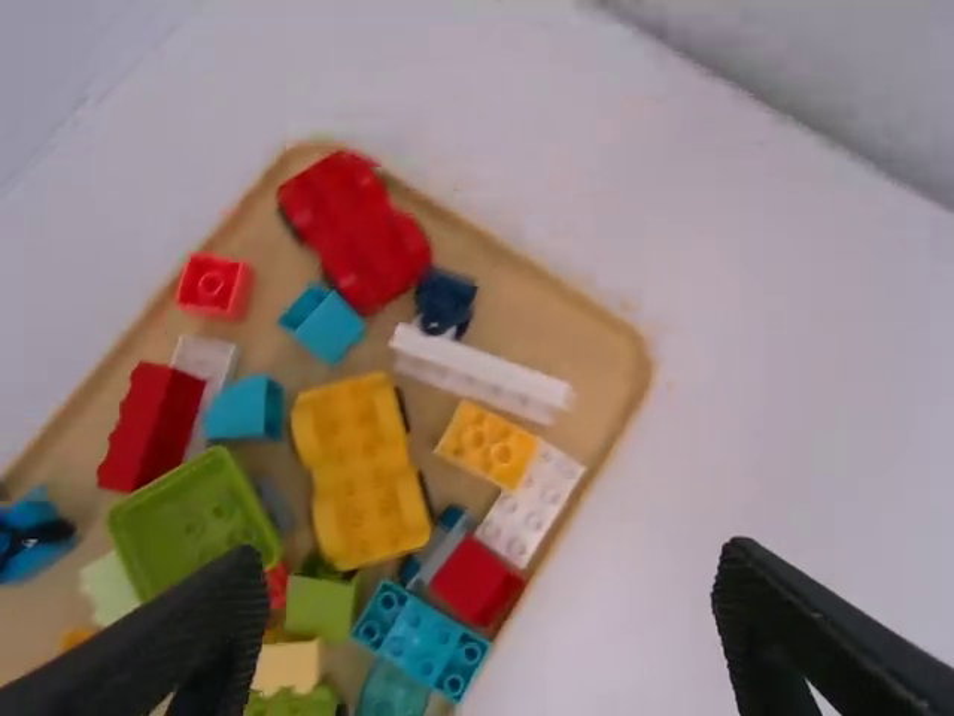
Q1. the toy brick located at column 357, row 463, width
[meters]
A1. I'd put it at 0.053 meters.

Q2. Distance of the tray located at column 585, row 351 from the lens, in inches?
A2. The tray located at column 585, row 351 sits about 13.9 inches away.

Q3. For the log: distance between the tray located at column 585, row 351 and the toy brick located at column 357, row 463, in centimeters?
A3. Straight line: 14.8 centimeters.

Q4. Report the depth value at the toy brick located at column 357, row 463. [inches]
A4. Estimated at 12.2 inches.

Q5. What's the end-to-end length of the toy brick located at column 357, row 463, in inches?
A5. Looks like 3.9 inches.

